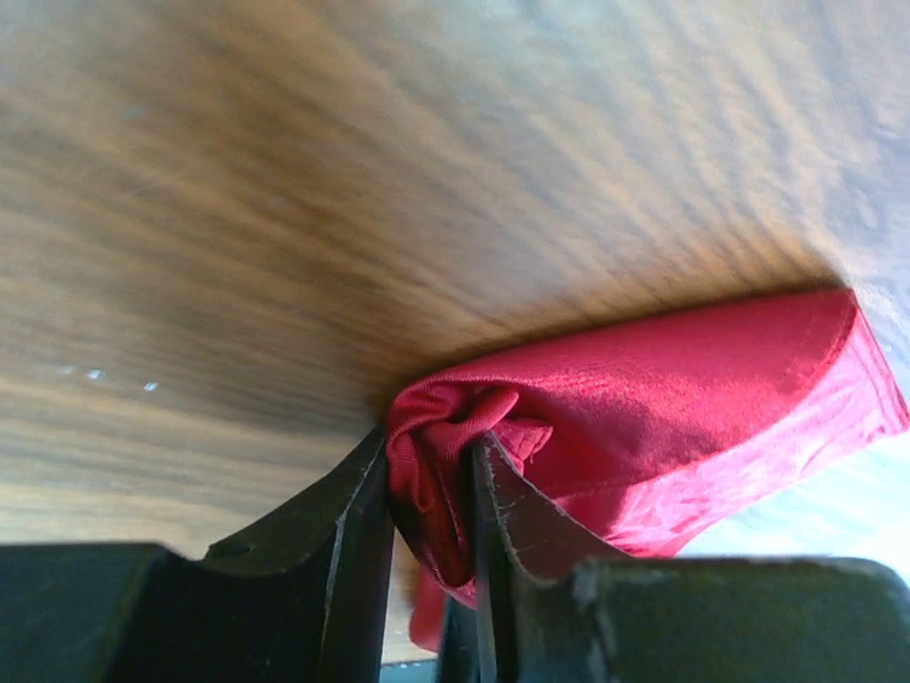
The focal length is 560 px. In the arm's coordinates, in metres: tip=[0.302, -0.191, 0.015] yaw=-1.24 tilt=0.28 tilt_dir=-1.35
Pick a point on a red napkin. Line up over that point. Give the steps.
Red napkin: at (656, 426)
Where the gripper would land: (433, 437)
Offset right in the image ≈ 0.054 m
Offset up in the image ≈ 0.010 m
Image right, in the arm's axes = (cos(yaw), sin(yaw)) = (cos(-1.24), sin(-1.24)) = (0.325, -0.946)
Image up, in the arm's axes = (-sin(yaw), cos(yaw)) = (0.946, 0.325)
Move = offset right × image right + offset up × image up = 0.054 × (0.325, -0.946) + 0.010 × (0.946, 0.325) = (0.027, -0.048) m
Target = tip + move = (0.302, -0.191) + (0.027, -0.048) = (0.329, -0.239) m
Distance to move = √(0.027² + (-0.048)²) = 0.055 m
Lined up before moving (within 0.02 m)? 0.055 ≥ 0.02, so no
